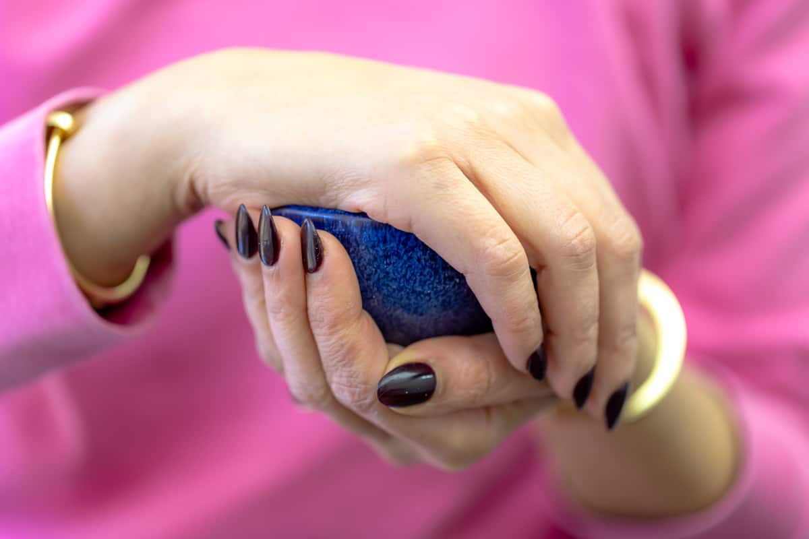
Tell me how far into the scene the gold bangle bracelet @ [86, 287] sits, measured from the camera. approximately 35.5 cm
Camera-to-blue ceramic object @ [400, 277] range? approximately 32.5 cm
Point [307, 356] from the blue ceramic object @ [400, 277], distance? approximately 4.4 cm
Tell me how far it is between the gold bangle bracelet @ [86, 287] and point [524, 337]. approximately 15.0 cm
